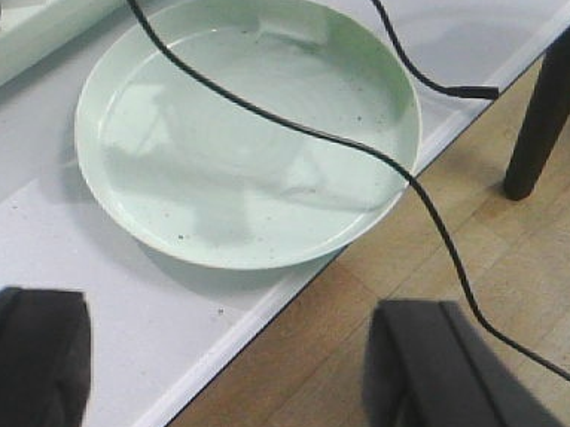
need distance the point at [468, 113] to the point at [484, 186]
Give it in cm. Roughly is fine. 93 centimetres
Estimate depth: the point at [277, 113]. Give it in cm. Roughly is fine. 41 centimetres
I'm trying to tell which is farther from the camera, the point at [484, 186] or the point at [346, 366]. The point at [484, 186]
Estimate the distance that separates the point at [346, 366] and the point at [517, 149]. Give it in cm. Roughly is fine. 44 centimetres
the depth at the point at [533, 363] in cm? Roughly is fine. 116 centimetres
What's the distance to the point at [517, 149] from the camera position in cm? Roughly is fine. 119 centimetres
